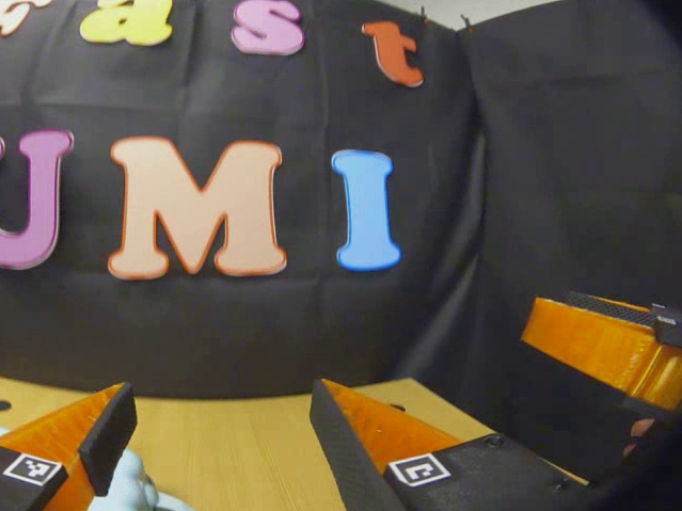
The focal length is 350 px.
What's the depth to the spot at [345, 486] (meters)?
Roughly 0.090 m from the viewpoint.
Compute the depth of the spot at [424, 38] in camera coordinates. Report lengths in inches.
Somewhere near 35.0 in.
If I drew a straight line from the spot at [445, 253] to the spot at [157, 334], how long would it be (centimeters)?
Just about 74.7 cm.
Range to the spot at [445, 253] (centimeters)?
Its depth is about 91.2 cm.
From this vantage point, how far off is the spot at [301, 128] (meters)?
It's 0.701 m away.
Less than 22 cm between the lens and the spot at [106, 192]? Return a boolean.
False
